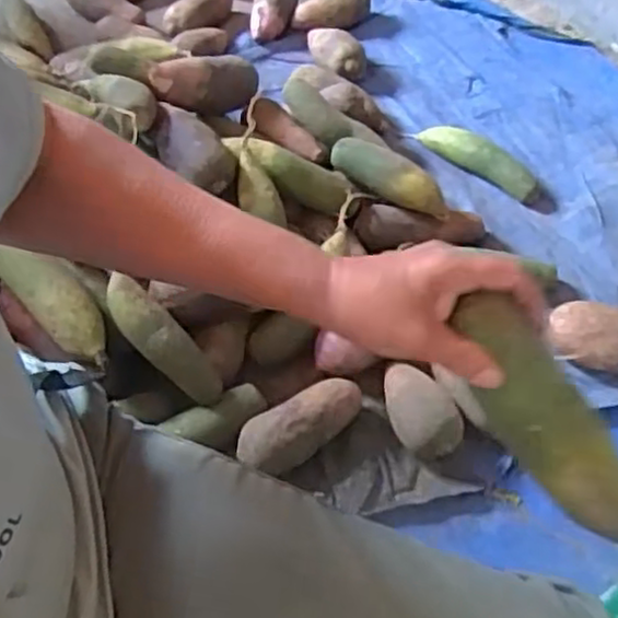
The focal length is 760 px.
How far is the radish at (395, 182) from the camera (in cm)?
101.6
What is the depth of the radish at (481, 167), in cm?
115.2
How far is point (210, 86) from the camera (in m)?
1.008
